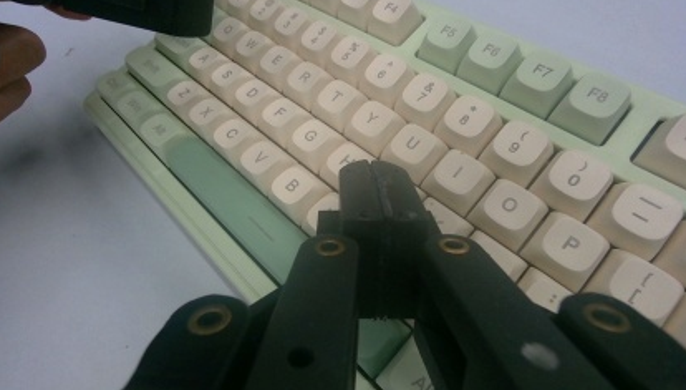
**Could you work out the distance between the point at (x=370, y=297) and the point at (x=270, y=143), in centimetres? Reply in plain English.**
From the point at (x=370, y=297) to the point at (x=270, y=143) it is 8.2 cm.

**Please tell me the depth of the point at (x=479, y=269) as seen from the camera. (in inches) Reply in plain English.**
Looking through the camera, the point at (x=479, y=269) is about 2.6 in away.

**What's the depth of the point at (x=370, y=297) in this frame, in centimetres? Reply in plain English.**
The point at (x=370, y=297) sits 8.0 cm from the camera.

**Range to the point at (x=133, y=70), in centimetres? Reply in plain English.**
In this image, the depth of the point at (x=133, y=70) is roughly 17.7 cm.

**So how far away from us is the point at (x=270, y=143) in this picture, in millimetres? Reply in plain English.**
From the viewpoint of this photo, the point at (x=270, y=143) is 141 mm away.

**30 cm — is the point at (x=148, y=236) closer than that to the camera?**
yes

